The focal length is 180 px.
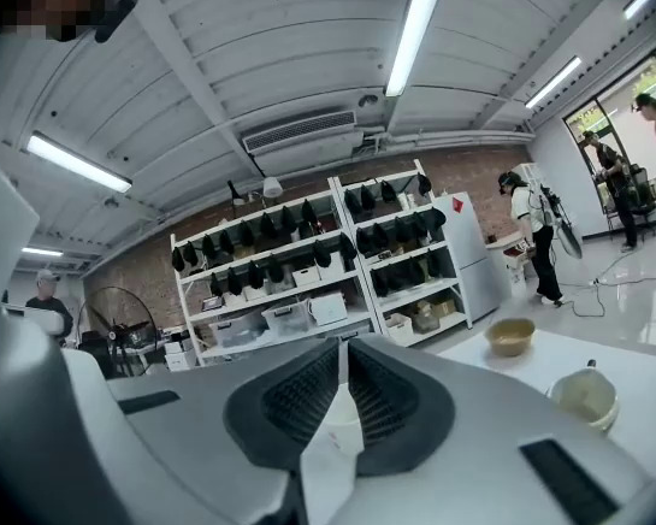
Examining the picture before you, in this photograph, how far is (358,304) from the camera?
2221 mm

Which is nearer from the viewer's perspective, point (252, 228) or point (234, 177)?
point (252, 228)

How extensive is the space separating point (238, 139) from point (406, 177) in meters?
2.121

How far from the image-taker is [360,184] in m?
1.869

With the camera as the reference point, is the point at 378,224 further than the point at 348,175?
No

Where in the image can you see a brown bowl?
[512, 336]

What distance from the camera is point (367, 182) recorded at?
6.168 ft

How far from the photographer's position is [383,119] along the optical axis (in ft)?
7.199

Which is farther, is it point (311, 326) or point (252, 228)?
point (252, 228)

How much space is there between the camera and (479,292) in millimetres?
1833

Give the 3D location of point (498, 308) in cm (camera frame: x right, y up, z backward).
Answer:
(230.2, -66.4, -186.2)

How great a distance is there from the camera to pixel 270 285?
6.127 feet

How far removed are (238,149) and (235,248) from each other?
125.5 cm

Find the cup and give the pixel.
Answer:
[337,418]

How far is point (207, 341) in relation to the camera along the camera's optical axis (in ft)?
8.347

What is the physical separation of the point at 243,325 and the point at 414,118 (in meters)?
3.831

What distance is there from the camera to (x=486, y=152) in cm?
264.1

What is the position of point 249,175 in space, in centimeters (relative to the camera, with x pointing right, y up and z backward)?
(-134.9, 146.9, -280.4)

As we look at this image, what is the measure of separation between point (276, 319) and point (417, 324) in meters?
1.501
